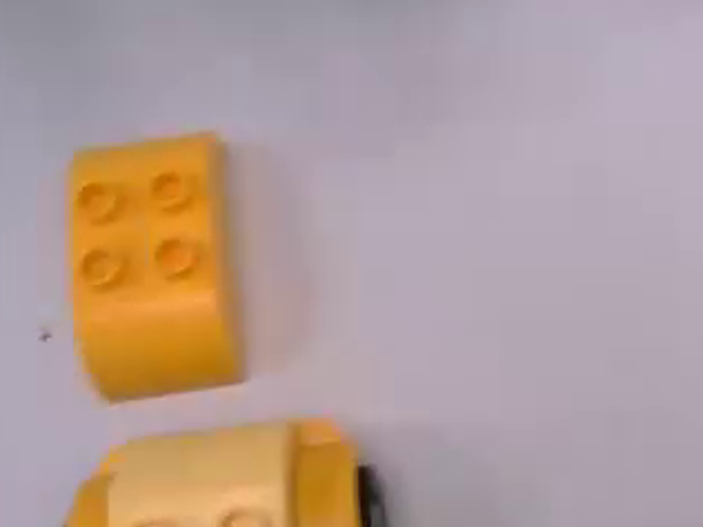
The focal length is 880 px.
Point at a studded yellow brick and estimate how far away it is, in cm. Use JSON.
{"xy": [150, 254], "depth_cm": 18.9}
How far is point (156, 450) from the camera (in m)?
0.164
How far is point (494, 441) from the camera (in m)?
0.199
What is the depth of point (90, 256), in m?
0.188
